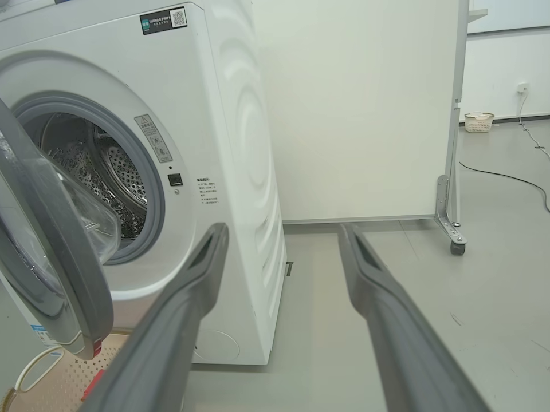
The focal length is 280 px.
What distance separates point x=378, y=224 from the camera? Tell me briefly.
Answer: The z-distance from the camera to point x=378, y=224 is 120.1 centimetres.
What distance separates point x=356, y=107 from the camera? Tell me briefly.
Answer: The z-distance from the camera to point x=356, y=107 is 93.9 centimetres.
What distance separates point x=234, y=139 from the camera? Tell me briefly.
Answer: The z-distance from the camera to point x=234, y=139 is 50.5 centimetres.
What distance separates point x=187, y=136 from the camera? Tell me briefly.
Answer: The z-distance from the camera to point x=187, y=136 is 43.1 centimetres.
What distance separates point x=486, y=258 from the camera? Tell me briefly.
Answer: The z-distance from the camera to point x=486, y=258 is 87.0 centimetres.
